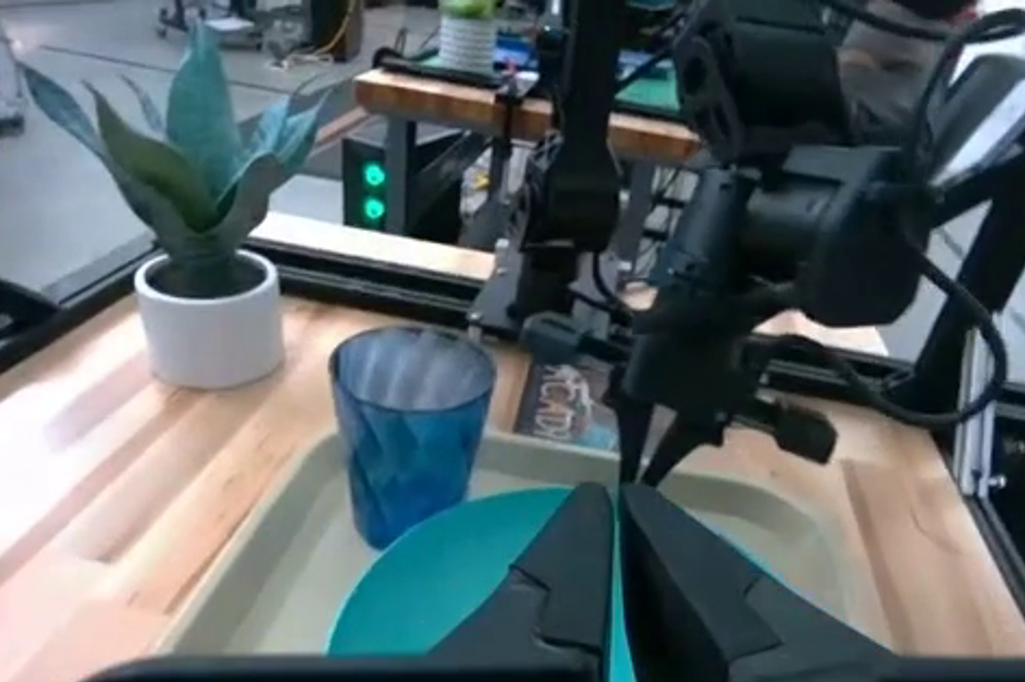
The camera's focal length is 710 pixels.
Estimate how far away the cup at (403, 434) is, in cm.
39.8
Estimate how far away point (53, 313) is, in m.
0.549
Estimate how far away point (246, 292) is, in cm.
51.6
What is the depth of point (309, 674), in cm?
3.5
